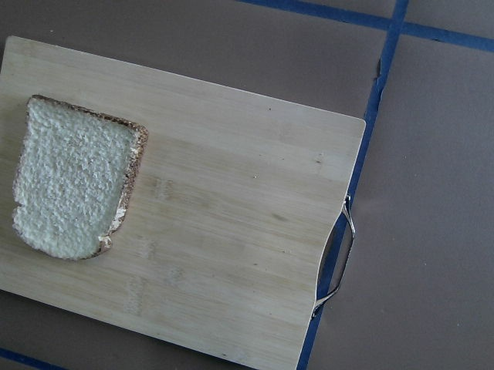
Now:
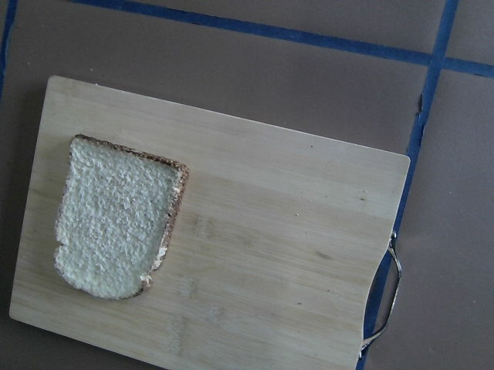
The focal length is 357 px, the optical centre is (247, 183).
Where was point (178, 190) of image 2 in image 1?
[136, 151]
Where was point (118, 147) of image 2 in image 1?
[76, 107]
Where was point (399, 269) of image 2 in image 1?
[353, 231]
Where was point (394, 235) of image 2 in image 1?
[348, 198]
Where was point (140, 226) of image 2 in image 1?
[98, 187]
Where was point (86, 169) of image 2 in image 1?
[43, 129]
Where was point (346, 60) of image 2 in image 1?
[306, 23]
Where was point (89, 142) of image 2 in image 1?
[46, 102]
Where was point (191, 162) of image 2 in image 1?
[151, 124]
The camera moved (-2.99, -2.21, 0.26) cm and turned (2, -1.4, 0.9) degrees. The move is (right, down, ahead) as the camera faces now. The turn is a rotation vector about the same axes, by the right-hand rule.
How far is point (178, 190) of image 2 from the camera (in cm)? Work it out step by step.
Match in image 1: (136, 151)
Lens distortion: small
With the camera's turn undone = (136, 151) rotated by (-2, 1.4, -0.9) degrees = (145, 165)
Parallax in x = 145 - 178 = -33 px
Pixels from centre = 145 - 247 = -102 px
Depth = (focal length * move right - pixels from centre * move ahead) / parallax = (357 * (-2.99) - (-102) * 0.26) / (-33) = (-1067.43 - (-26.52)) / (-33) = -1040.91 / (-33) = 31.5 cm
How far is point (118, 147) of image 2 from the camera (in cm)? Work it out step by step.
Match in image 1: (76, 107)
Lens distortion: small
With the camera's turn undone = (76, 107) rotated by (-2, 1.4, -0.9) degrees = (87, 123)
Parallax in x = 87 - 118 = -31 px
Pixels from centre = 87 - 247 = -160 px
Depth = (focal length * move right - pixels from centre * move ahead) / parallax = (357 * (-2.99) - (-160) * 0.26) / (-31) = (-1067.43 - (-41.6)) / (-31) = -1025.83 / (-31) = 33.1 cm
